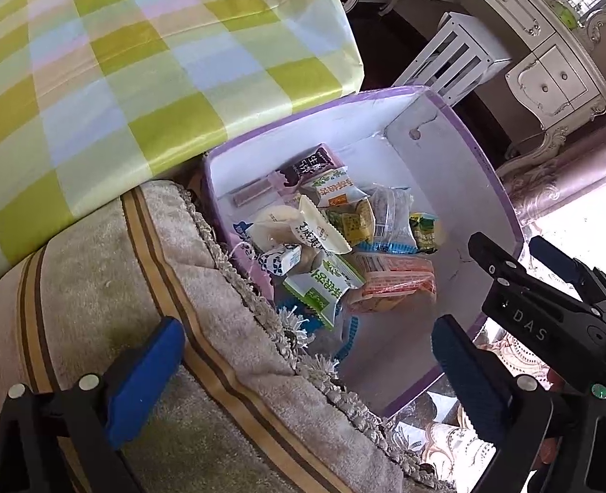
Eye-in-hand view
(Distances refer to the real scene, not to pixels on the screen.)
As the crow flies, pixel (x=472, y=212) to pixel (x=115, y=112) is 42cm.
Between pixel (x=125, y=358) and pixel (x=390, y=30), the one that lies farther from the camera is pixel (x=390, y=30).
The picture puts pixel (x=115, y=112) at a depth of 15cm.
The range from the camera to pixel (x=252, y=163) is 27cm.
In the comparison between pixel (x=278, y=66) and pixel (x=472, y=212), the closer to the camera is pixel (x=278, y=66).
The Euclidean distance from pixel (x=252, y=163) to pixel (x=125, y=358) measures 23cm.
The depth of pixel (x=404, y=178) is 41cm.
